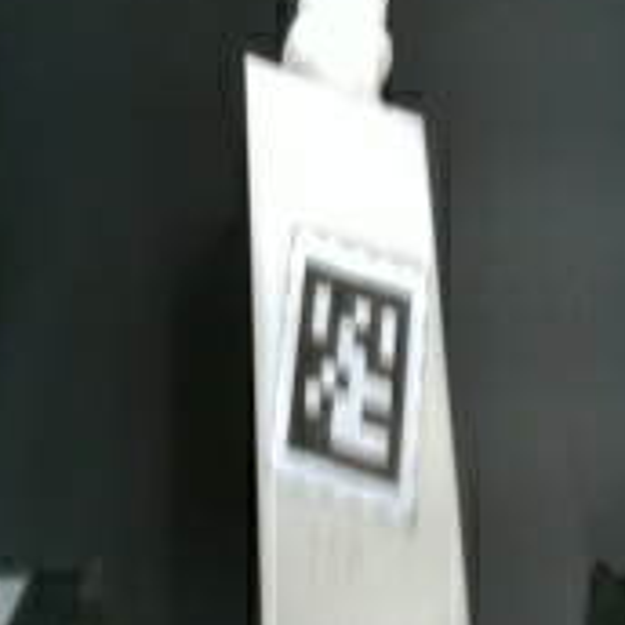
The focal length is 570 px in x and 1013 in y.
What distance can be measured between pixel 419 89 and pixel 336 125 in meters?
0.053

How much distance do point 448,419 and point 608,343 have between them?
0.221 ft

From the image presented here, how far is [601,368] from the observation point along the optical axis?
0.144 m

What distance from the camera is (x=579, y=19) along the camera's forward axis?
0.164 metres

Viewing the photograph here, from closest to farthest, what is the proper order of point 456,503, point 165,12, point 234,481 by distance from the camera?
point 456,503, point 234,481, point 165,12

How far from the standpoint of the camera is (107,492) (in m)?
0.129

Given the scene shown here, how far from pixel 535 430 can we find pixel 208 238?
84 mm

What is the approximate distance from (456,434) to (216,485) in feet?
0.188

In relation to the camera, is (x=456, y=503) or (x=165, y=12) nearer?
(x=456, y=503)

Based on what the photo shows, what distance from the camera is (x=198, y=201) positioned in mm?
144

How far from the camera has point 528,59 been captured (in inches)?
6.29

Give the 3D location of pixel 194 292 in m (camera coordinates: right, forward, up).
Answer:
(-0.029, 0.140, 0.003)

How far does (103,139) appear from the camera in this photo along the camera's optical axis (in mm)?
145

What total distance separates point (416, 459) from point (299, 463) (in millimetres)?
20

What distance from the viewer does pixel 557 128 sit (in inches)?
6.15

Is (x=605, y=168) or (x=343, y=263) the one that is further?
(x=605, y=168)

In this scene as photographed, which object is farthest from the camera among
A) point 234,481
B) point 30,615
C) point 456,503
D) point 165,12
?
point 165,12

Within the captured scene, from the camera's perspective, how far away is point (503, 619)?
0.427 feet

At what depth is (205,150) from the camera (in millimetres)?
147

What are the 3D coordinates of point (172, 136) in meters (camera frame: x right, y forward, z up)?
(-0.036, 0.147, 0.025)

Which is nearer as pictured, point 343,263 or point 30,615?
point 30,615

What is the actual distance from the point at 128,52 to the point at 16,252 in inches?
1.57

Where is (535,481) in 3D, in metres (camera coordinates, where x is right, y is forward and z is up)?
(0.053, 0.137, -0.023)
